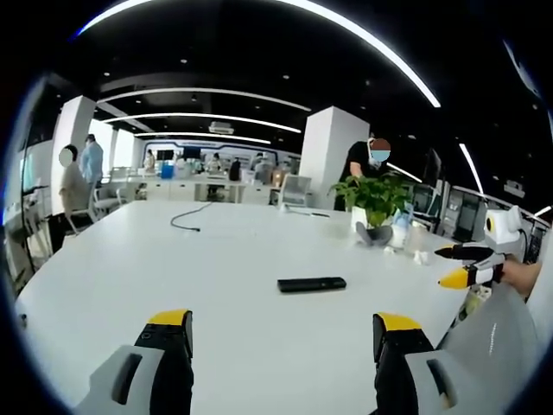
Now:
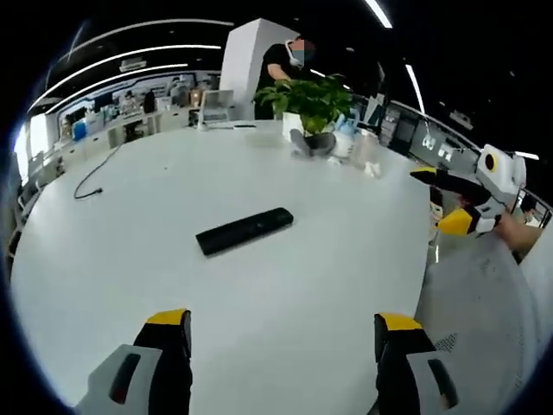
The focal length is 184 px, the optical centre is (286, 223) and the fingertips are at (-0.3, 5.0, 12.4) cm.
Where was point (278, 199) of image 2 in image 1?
[339, 272]
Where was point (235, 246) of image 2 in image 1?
[303, 293]
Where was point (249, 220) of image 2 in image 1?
[316, 280]
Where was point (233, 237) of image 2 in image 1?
[303, 286]
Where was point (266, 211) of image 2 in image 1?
[328, 277]
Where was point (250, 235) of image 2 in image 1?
[315, 288]
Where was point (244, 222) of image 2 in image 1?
[313, 280]
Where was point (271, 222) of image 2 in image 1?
[331, 284]
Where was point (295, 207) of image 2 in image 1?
[349, 278]
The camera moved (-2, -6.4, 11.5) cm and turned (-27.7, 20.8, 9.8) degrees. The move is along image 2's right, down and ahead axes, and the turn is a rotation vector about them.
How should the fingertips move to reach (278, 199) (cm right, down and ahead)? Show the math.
In image 1: (339, 272)
Lens distortion: too large to triangulate
Depth by eye: about 35.2 cm
Right of the camera = (x - centre x) * depth / focal length = (278 - 286) * 35.2 / 184 = -1.5 cm
Down from the camera = (y - centre y) * depth / focal length = (199 - 223) * 35.2 / 184 = -4.6 cm
From the fingertips = (right, down, depth) - fingertips = (-1.5, -4.6, 35.2) - (-0.3, 5.0, 12.4) = (-1.2, -9.6, 22.8) cm
Between the fingers? no
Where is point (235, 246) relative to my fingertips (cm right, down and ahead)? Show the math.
In image 1: (303, 293)
Lens distortion: too large to triangulate
Depth by eye: about 24.3 cm
Right of the camera: about -7.0 cm
Down from the camera: about 3.2 cm
From the fingertips = (right, down, depth) - fingertips = (-7.0, 3.2, 24.3) - (-0.3, 5.0, 12.4) = (-6.7, -1.8, 11.9) cm
Between the fingers? no
